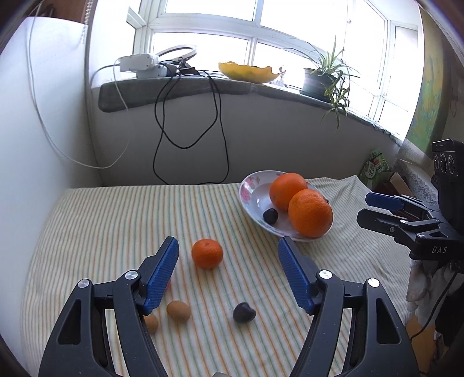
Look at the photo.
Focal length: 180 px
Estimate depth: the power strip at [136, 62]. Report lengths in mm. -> 340 mm
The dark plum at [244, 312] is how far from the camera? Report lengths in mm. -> 157 mm
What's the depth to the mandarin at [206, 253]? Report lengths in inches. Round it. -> 8 in
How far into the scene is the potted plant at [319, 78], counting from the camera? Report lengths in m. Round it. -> 0.49 m
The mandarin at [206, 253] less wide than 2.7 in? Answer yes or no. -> yes
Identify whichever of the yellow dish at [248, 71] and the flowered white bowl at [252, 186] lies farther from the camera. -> the yellow dish
